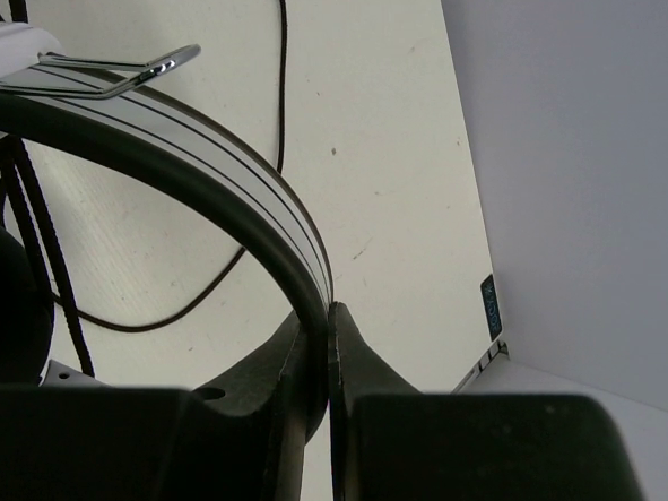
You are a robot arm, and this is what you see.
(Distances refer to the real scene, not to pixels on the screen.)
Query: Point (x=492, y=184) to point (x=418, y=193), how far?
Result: roughly 13.1 cm
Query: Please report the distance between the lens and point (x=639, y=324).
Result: roughly 53.6 cm
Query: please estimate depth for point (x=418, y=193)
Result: roughly 52.9 cm
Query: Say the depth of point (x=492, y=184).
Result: roughly 59.3 cm
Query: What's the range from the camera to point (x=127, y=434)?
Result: roughly 3.1 cm
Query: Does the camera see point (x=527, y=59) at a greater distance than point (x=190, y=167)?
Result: yes
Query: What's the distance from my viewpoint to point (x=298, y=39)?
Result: roughly 40.0 cm
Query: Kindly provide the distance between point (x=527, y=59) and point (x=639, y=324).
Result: roughly 34.8 cm
